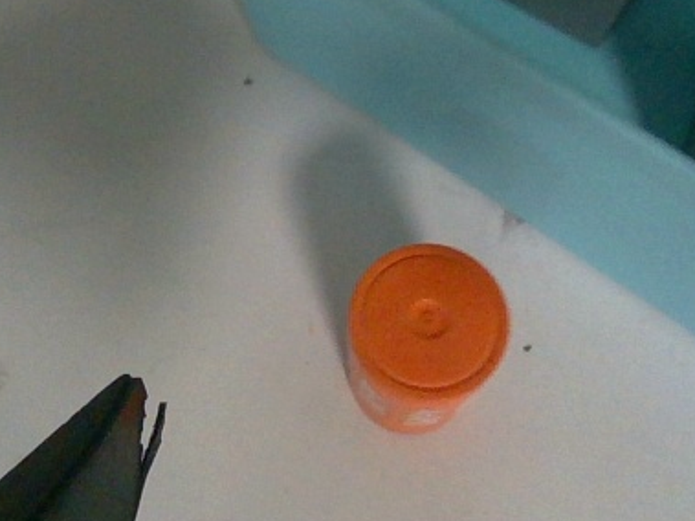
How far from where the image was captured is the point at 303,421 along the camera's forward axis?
27.2 centimetres

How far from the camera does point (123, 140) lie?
1.010 feet

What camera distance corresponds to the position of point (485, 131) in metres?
0.248

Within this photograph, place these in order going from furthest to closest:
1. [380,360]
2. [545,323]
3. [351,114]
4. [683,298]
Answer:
1. [351,114]
2. [545,323]
3. [683,298]
4. [380,360]

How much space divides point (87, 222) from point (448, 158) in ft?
0.484

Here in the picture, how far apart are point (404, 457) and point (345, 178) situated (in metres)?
0.113

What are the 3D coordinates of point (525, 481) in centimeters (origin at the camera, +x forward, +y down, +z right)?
(26.6, 7.9, 6.4)

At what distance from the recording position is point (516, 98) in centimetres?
21.8

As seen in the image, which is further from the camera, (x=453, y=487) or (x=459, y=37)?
(x=453, y=487)

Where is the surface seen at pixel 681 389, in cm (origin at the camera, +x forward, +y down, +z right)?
(27.6, 4.9, 12.6)

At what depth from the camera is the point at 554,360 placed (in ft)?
0.917

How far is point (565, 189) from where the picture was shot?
0.245m

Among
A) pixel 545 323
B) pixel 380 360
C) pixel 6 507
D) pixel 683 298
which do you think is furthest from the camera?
pixel 545 323

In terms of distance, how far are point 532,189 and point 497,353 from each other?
3.38 inches

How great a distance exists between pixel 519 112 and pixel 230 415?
0.149 meters

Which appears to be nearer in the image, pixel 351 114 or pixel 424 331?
pixel 424 331

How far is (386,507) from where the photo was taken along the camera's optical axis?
0.862 feet

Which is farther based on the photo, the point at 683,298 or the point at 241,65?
the point at 241,65

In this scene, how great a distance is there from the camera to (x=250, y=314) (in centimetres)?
28.5

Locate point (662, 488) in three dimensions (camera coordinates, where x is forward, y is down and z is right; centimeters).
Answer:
(26.5, 8.2, 11.3)

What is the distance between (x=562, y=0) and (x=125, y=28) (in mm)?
193

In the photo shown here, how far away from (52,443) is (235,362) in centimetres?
19.3

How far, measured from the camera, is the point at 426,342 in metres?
0.201
